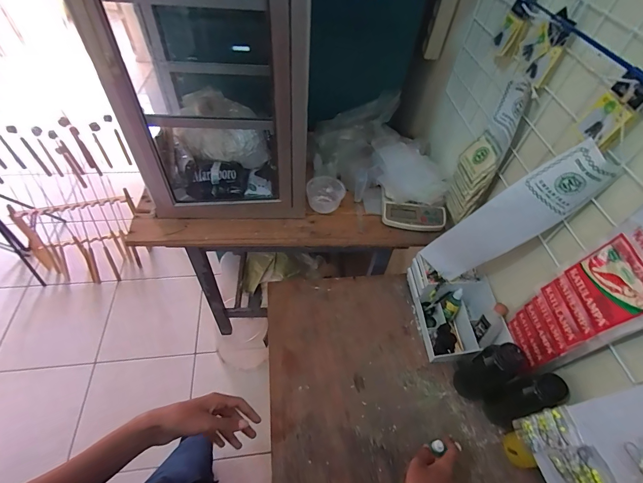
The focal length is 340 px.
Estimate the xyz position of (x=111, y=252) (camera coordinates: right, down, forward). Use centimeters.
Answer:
(-102.1, 5.3, 163.2)

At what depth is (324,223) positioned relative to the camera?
0.850 m

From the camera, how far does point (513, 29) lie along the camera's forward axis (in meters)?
0.586

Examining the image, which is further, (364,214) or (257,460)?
(257,460)

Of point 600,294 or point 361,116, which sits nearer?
point 600,294

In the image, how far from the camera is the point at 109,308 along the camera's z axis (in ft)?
4.992

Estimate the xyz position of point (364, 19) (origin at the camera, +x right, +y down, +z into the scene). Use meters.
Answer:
(0.094, -0.478, 0.724)

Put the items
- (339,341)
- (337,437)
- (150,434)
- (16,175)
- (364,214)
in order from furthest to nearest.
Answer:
1. (16,175)
2. (364,214)
3. (339,341)
4. (337,437)
5. (150,434)

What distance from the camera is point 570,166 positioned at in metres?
0.469

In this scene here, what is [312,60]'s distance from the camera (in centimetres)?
80.7

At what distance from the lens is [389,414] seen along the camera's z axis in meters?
0.666

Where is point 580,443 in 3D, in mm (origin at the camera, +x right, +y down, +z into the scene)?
(362, 282, 469)

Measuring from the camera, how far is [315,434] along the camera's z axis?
25.06 inches

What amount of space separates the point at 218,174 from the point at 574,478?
826 mm

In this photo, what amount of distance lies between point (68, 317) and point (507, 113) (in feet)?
5.907

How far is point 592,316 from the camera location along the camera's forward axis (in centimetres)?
46.1

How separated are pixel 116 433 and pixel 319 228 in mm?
557

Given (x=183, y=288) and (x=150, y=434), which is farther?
(x=183, y=288)

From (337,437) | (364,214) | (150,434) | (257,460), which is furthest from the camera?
(257,460)

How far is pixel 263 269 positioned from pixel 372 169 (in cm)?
62.0

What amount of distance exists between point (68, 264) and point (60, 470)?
1.506 metres

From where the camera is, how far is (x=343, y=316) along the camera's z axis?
2.588 ft

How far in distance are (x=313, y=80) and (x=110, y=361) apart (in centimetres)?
135.8
